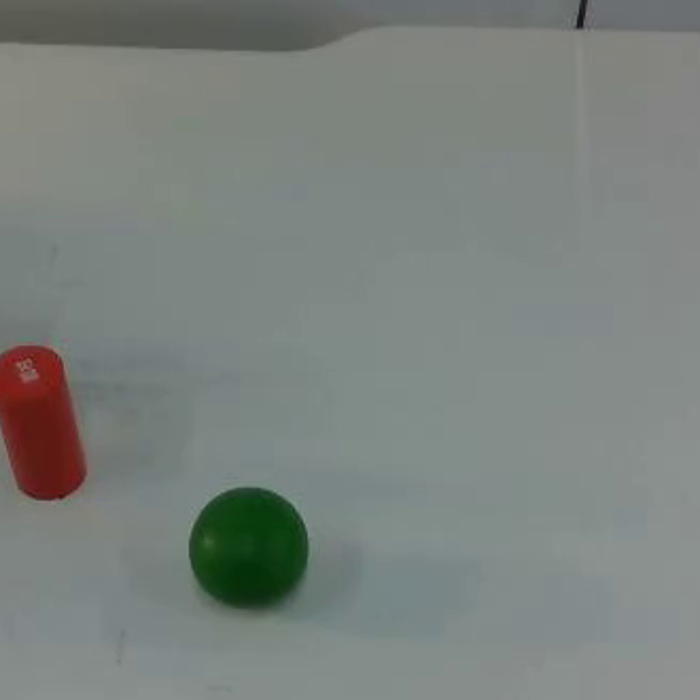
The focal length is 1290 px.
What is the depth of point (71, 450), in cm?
49.0
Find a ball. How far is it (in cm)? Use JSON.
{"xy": [247, 541], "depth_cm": 44.4}
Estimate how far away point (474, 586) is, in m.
0.46
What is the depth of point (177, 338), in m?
0.56
